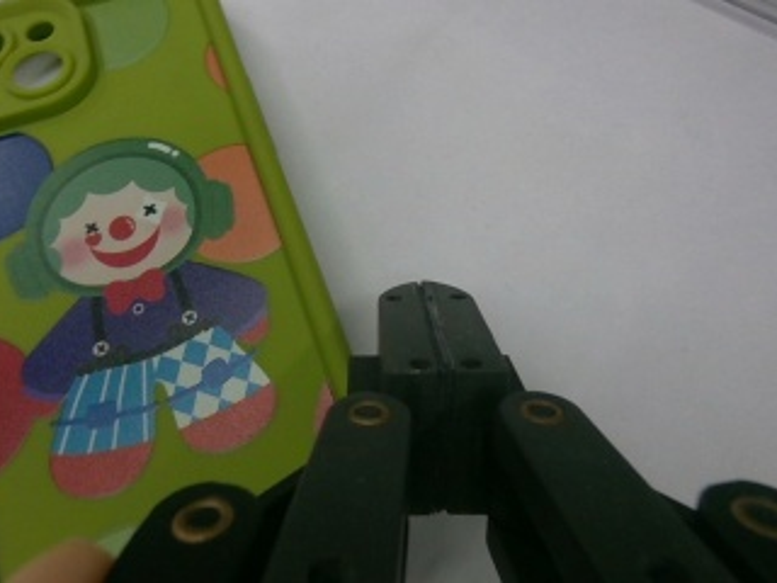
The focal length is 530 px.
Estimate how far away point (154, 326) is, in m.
0.11
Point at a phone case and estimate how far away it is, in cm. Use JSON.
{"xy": [142, 334], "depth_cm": 10.9}
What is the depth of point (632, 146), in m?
0.14
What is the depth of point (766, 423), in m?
0.11
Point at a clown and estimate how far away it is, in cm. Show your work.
Position in the image: (129, 207)
Edge pixels: (42, 340), (241, 275)
Apparent span = sqrt((241 - 42)**2 + (340 - 275)**2) = 209 px
Actual span ~ 4.3 cm
Depth = focal length * actual span / apparent span = 530 * 4.3 / 209 = 10.9 cm
